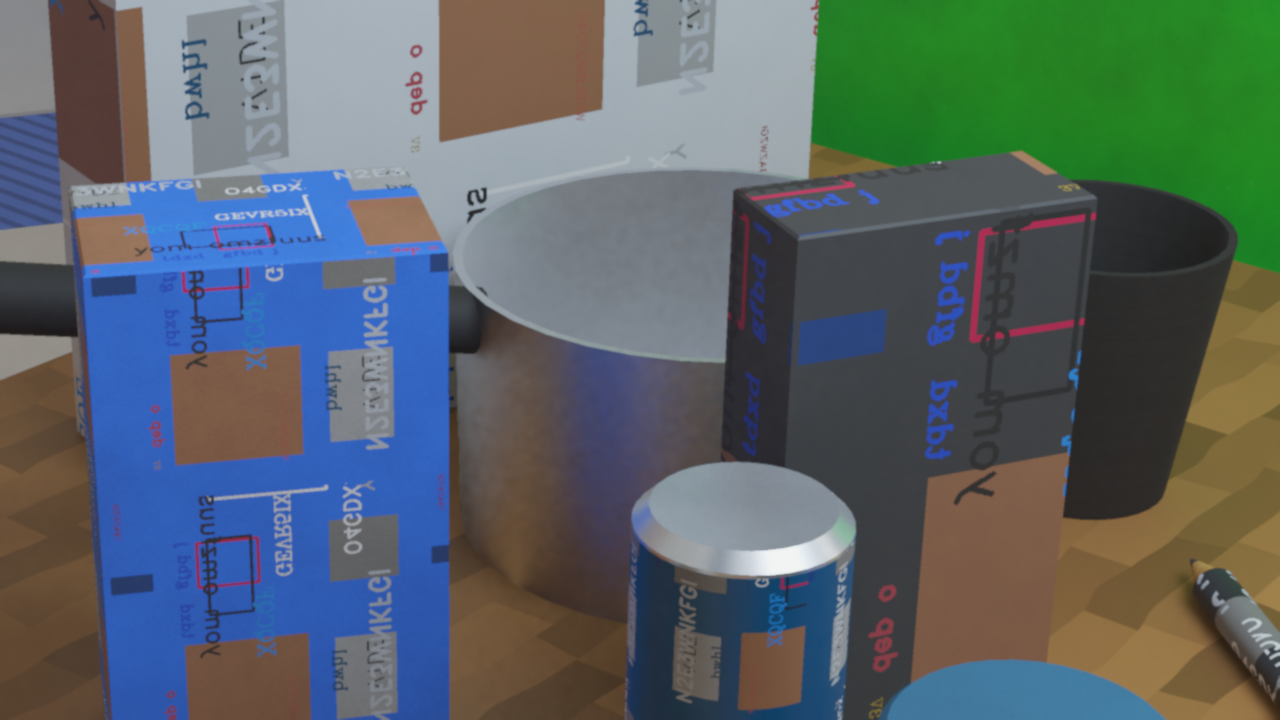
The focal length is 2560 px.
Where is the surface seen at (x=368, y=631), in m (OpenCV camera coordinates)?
(-0.074, 0.074, 0.698)

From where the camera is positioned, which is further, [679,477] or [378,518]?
[378,518]

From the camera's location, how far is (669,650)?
595 millimetres

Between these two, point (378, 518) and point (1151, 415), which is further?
point (1151, 415)

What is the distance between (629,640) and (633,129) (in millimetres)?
379

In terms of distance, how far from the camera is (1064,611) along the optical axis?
32.68 inches

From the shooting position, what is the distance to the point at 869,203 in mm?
650

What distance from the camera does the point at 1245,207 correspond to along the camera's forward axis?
1162 mm

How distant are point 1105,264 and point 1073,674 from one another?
1.296 feet

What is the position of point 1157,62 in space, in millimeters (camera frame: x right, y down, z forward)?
(236, -136, 1166)

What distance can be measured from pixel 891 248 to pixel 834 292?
0.02m

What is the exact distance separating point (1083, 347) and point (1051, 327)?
0.607 feet

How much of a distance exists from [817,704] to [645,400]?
193mm

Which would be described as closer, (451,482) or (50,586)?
(50,586)

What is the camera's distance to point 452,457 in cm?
91.8

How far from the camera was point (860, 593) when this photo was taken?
2.232ft

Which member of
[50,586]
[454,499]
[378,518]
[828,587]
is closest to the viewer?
[828,587]

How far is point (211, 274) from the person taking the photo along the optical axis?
64.3cm

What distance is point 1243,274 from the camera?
1.10m

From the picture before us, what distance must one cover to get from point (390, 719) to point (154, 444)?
109 mm

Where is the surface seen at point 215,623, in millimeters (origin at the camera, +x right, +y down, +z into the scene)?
(-114, 70, 684)

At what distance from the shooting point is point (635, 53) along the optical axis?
94.6 centimetres

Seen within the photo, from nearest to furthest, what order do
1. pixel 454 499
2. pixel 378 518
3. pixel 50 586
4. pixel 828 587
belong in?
1. pixel 828 587
2. pixel 378 518
3. pixel 50 586
4. pixel 454 499
